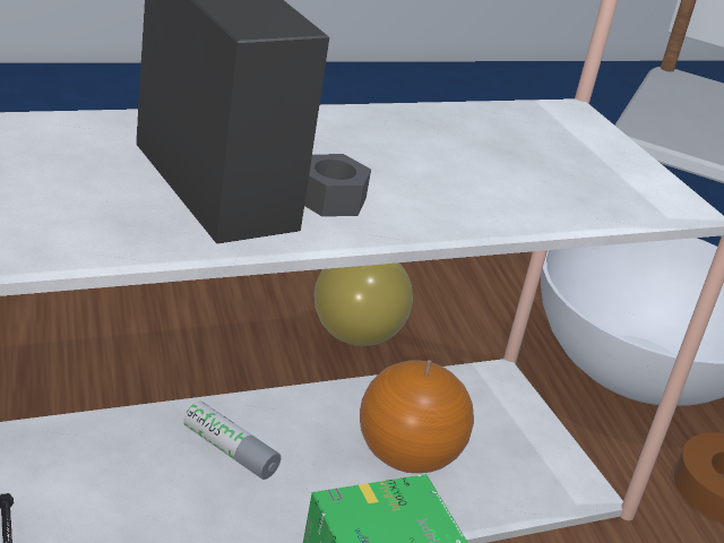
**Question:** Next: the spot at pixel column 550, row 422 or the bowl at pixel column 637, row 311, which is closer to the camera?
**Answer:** The spot at pixel column 550, row 422.

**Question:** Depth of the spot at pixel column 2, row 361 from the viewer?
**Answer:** Roughly 76.2 centimeters.

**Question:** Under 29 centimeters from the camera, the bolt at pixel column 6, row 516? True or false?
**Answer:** False.

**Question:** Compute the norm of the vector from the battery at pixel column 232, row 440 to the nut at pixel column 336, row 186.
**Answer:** Roughly 21.6 centimeters.

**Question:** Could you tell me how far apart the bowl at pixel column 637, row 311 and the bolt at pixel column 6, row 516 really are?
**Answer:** Roughly 50.6 centimeters.

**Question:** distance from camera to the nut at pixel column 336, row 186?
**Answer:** Roughly 55.0 centimeters.

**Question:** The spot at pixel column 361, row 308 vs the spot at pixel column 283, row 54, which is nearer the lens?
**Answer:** The spot at pixel column 283, row 54.

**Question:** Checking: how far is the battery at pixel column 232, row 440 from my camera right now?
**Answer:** Roughly 69.9 centimeters.

